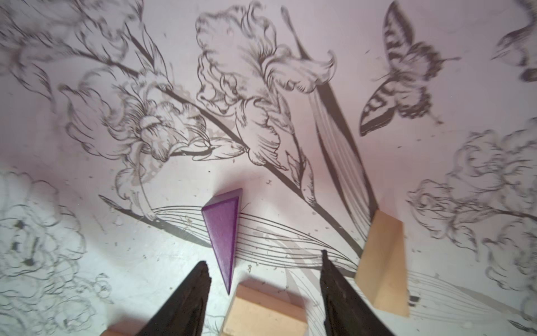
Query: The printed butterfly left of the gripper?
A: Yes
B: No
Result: B
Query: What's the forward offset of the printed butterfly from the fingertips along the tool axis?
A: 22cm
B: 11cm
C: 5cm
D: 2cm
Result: B
